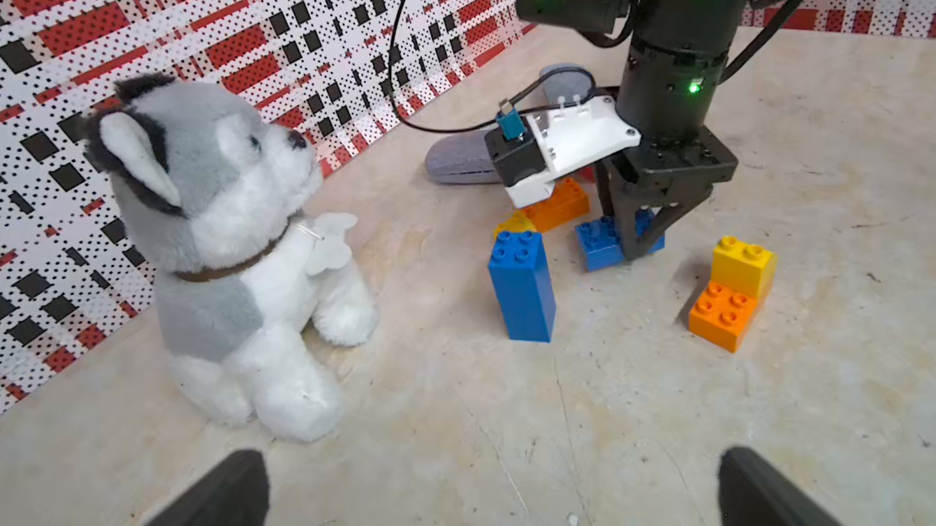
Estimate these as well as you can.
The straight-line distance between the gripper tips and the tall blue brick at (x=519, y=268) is 22 centimeters.
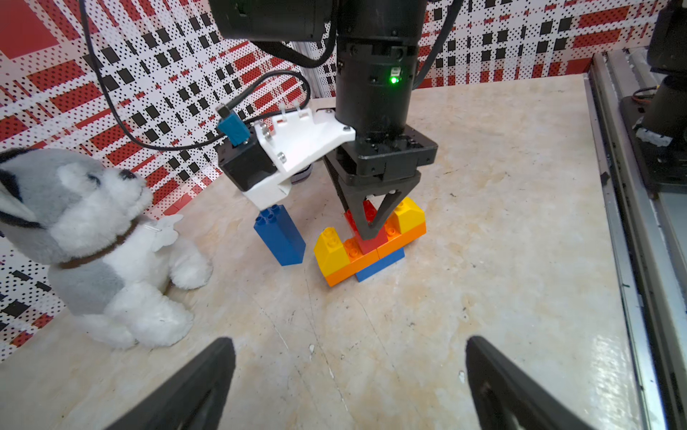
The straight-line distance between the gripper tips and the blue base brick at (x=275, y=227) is 22 centimeters.
